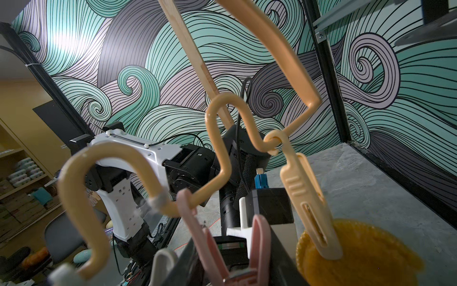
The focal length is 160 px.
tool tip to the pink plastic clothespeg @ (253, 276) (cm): 2.9
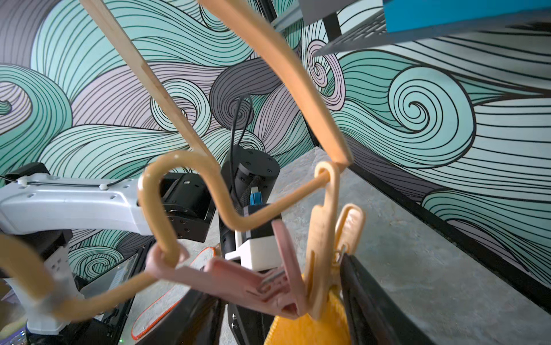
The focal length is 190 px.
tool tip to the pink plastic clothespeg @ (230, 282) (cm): 3.1
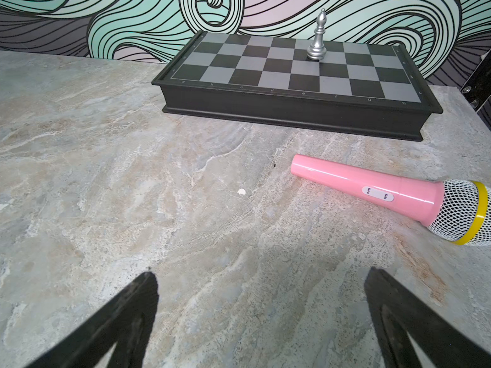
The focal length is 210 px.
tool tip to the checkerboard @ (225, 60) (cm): 32.1
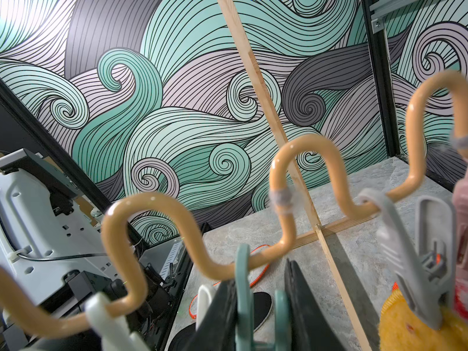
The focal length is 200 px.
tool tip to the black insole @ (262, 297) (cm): 40.7
